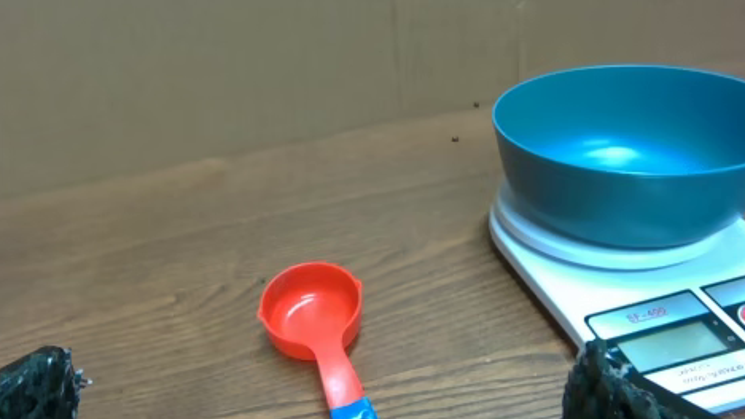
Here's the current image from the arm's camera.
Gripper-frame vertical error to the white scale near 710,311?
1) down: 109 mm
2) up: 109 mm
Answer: 1) down: 109 mm
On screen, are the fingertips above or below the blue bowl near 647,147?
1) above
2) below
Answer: 2) below
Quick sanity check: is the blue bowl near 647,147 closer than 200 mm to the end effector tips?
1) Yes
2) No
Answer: 2) No
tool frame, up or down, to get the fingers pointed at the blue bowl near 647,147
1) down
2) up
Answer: 1) down
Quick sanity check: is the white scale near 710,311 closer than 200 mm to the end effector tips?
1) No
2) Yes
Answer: 1) No
